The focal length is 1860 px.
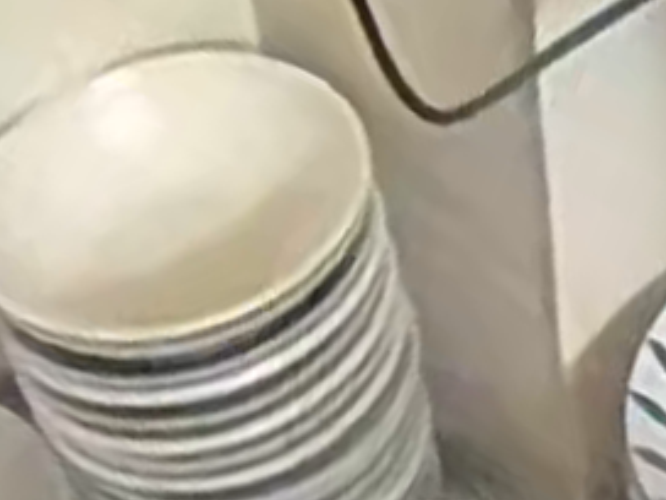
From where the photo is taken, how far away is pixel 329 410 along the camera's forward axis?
0.856m

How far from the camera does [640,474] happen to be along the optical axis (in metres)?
0.756

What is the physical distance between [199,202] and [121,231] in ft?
0.120

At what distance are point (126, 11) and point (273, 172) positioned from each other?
0.170 meters

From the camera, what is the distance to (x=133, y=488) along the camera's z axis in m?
0.837

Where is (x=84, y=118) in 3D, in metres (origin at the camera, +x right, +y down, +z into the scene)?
(-0.108, -0.058, 0.842)

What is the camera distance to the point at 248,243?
0.858 meters

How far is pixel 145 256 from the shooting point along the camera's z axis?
0.851 meters

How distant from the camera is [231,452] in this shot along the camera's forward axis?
845mm

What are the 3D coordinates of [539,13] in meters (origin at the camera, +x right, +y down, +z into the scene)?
(0.076, -0.087, 0.680)

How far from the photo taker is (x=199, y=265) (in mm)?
855

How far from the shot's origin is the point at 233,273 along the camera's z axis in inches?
33.80

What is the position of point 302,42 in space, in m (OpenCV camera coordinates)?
(-0.015, -0.106, 0.961)

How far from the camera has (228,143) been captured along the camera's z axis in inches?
33.54

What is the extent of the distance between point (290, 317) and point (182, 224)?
76 mm

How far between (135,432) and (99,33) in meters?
0.284

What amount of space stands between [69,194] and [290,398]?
0.131 m
